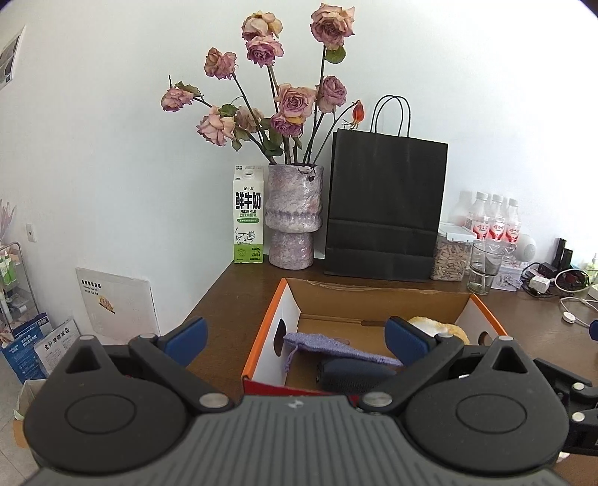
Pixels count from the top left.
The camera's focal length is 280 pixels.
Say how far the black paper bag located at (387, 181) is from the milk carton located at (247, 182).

Estimated: 31.1cm.

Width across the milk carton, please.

My estimate is 6.9cm.

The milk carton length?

Somewhere around 23.3cm.

